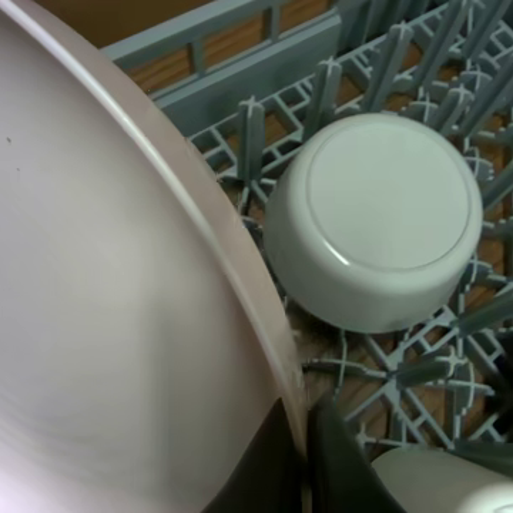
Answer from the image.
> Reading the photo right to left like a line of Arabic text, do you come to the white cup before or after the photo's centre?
before
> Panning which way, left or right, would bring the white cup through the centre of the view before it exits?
right
